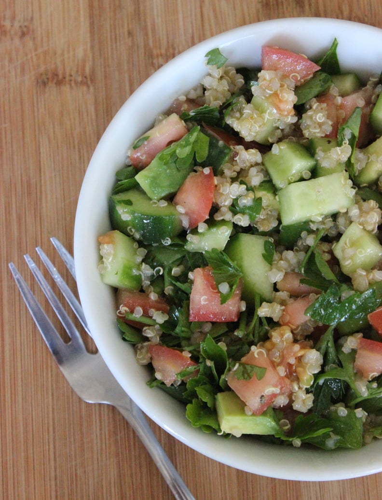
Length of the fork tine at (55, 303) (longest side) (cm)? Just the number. 4.6
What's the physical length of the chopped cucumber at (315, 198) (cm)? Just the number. 2.5
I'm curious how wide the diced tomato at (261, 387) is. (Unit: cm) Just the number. 1.8
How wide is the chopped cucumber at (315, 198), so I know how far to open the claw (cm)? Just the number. 1.3
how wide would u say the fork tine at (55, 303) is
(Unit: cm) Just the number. 0.4
